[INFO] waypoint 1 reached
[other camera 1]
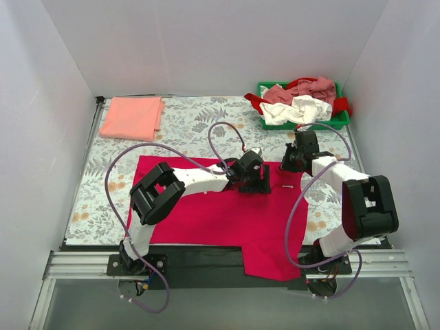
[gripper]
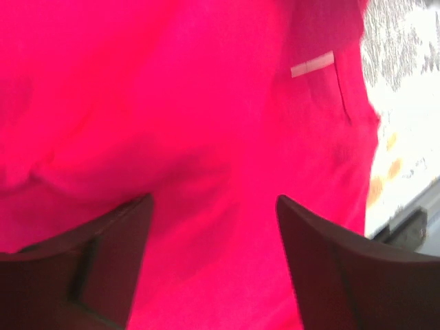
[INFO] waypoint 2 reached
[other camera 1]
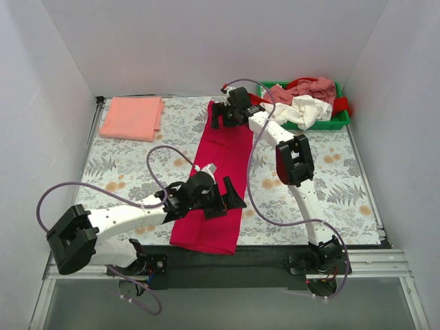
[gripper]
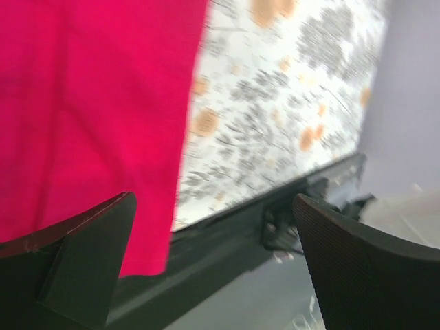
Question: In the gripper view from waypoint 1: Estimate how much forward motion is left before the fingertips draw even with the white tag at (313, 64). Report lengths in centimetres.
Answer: 9.1 centimetres

